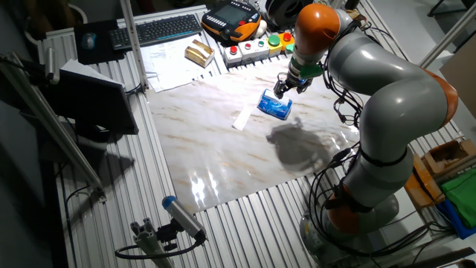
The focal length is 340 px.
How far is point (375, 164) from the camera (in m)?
0.825
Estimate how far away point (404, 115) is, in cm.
69.5
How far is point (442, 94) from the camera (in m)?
0.715
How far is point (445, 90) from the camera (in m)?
0.725
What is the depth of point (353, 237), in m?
0.984
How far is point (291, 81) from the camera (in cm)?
121.6
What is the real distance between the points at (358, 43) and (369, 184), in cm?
36.0
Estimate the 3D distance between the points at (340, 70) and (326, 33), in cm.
16.0
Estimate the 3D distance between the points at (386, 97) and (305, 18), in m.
0.373
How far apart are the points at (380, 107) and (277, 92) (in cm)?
58.2
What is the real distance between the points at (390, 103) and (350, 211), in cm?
35.6
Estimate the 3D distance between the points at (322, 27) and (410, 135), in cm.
40.1
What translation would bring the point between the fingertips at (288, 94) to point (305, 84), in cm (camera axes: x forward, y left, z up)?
-3.2, -5.9, 3.4
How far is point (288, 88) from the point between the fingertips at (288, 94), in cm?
8.0
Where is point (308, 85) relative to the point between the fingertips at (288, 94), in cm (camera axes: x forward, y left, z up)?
-3.8, -6.9, 3.0
